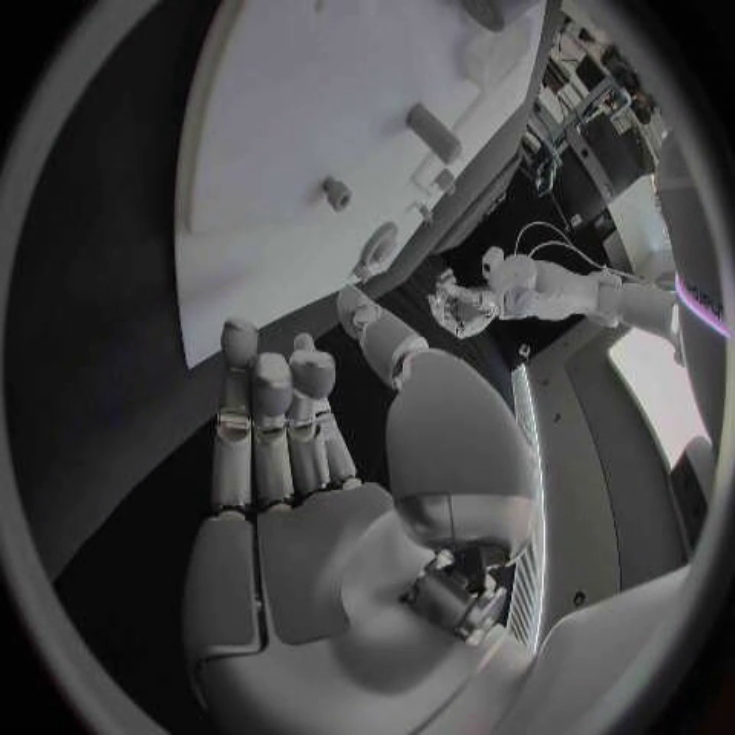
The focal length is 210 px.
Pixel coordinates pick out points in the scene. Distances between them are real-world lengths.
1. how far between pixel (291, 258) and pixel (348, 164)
7.2 centimeters
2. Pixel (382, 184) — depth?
15.4 centimeters
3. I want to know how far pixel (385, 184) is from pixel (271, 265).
11.7 centimeters
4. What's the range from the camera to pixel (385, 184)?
16.0 centimeters
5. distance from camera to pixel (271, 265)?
13.5 centimeters
